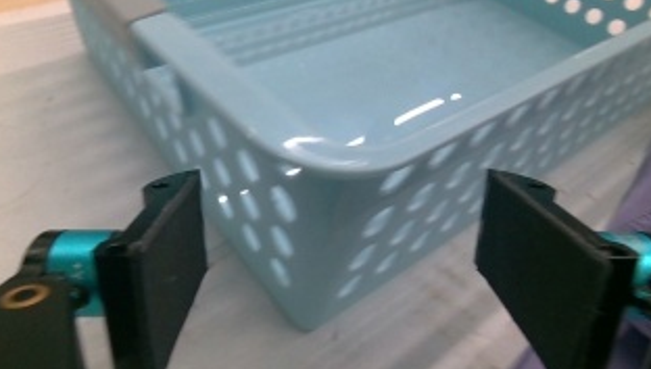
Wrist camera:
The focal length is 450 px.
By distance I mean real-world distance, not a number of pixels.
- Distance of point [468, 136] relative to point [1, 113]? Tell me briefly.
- It comes to 197 millimeters.
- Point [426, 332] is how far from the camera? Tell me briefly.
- 149 millimeters, roughly.
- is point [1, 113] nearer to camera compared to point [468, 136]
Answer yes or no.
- No.
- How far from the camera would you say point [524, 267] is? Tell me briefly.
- Roughly 92 millimeters from the viewpoint.
